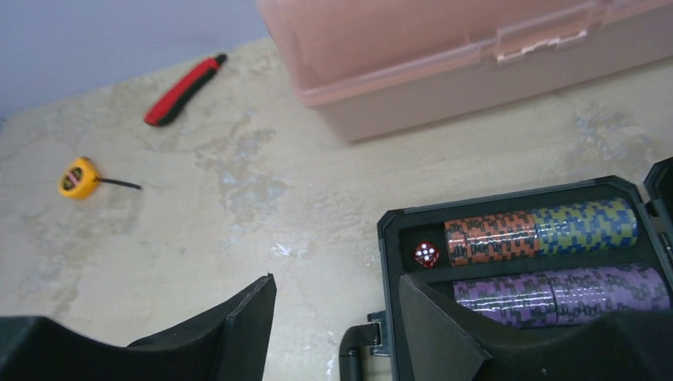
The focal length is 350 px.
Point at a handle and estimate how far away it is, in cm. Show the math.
Location: (164, 111)
Opposite edges: (151, 125), (222, 54)
Size in pixels = √((222 - 151)² + (125 - 54)²) = 100 px
Actual size ≈ 15.5 cm
Distance = focal length · actual size / size in pixels = 350 · 15.5 / 100 = 54.2 cm
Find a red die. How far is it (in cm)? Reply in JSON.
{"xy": [426, 254], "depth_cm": 30.1}
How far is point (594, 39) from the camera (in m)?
0.285
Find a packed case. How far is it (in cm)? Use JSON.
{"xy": [398, 63], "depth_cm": 29.4}
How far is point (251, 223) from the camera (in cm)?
42.3
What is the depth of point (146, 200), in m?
0.488
